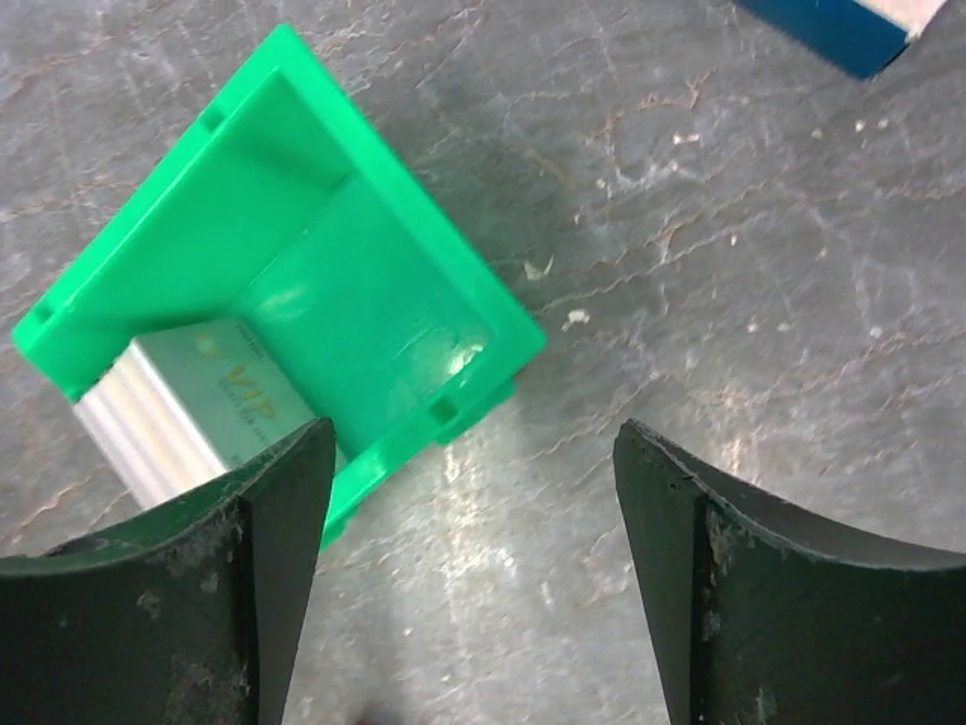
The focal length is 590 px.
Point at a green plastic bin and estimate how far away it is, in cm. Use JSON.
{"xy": [279, 218], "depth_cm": 23.6}
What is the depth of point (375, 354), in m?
0.25
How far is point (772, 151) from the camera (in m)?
0.21
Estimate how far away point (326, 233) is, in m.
0.25
